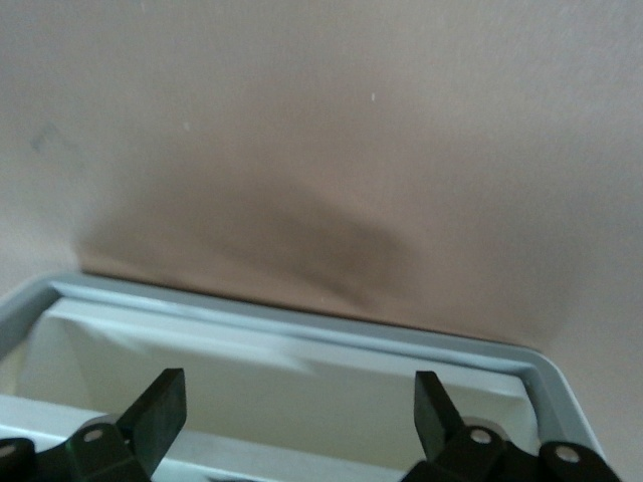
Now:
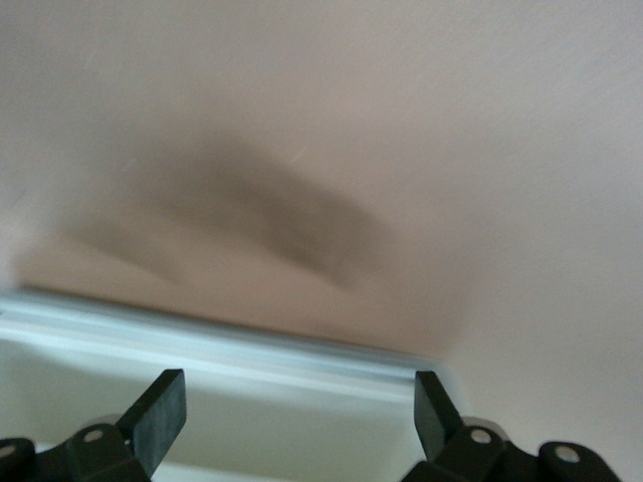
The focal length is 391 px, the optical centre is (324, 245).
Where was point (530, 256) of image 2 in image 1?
out of view
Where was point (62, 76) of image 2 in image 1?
[115, 31]
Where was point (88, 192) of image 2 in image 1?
[143, 162]
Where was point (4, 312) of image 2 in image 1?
[64, 295]
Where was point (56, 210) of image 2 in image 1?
[111, 185]
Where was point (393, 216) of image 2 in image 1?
[482, 171]
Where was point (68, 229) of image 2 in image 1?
[123, 205]
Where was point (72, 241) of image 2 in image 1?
[128, 219]
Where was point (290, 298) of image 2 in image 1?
[359, 278]
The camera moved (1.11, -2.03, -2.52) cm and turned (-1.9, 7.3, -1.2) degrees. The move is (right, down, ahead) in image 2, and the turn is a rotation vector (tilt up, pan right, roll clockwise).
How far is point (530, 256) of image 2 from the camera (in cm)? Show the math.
Match in image 1: out of view, so can't triangulate
Depth: about 19.5 cm
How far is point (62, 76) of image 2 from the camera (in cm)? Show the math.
Match in image 1: (115, 31)
Lens distortion: small
Corrected for the turn = (115, 31) rotated by (1.9, -7.3, 1.2) degrees = (46, -10)
Disparity in y = -10 - 76 = -86 px
Pixels from centre = -10 - 245 = -255 px
Depth = (focal length * move down - pixels from centre * move ahead) / disparity = (391 * (-2.03) - (-255) * (-2.52)) / (-86) = (-793.73 - 642.6) / (-86) = -1436.33 / (-86) = 16.7 cm
